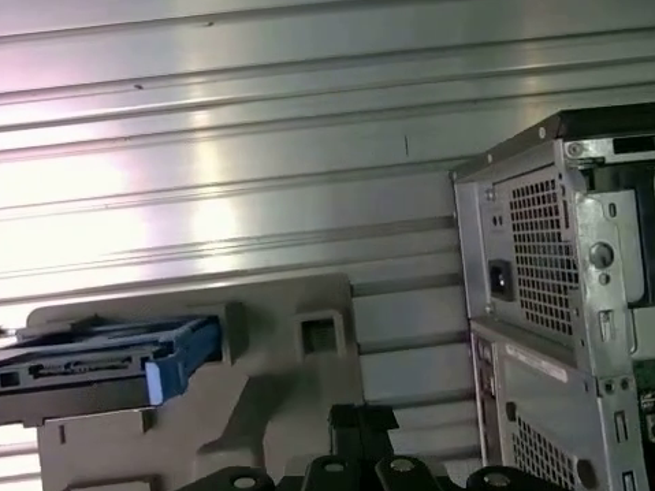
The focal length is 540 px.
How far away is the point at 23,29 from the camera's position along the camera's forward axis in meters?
0.369

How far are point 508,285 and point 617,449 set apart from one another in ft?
0.426

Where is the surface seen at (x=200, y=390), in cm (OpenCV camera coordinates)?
(-8.4, 9.6, 36.2)

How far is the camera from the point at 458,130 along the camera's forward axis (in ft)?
1.231

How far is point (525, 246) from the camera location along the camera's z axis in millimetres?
292

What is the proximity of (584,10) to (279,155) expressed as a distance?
0.240 meters

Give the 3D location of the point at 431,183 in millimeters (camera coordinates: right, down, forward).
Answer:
(72, -43, 375)

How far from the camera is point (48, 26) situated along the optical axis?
369 mm

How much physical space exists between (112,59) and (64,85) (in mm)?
38

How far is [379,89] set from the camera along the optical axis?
1.227ft

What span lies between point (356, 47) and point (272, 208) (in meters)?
0.127

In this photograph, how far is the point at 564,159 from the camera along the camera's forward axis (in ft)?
0.688

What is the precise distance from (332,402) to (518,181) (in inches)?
7.42

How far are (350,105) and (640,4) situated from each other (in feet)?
0.726

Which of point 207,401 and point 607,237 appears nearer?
point 607,237

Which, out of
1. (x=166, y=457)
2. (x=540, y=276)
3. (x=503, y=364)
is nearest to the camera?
(x=540, y=276)

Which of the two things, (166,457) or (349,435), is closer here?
(349,435)

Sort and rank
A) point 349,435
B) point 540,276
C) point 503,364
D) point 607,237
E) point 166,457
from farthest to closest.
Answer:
1. point 166,457
2. point 503,364
3. point 540,276
4. point 607,237
5. point 349,435

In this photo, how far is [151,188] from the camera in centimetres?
37.1

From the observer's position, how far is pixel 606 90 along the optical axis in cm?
37.8

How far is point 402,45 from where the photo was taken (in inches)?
14.74

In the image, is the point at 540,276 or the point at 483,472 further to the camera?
the point at 540,276

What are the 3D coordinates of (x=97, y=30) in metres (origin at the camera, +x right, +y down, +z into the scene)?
(-0.161, -0.150, 0.370)
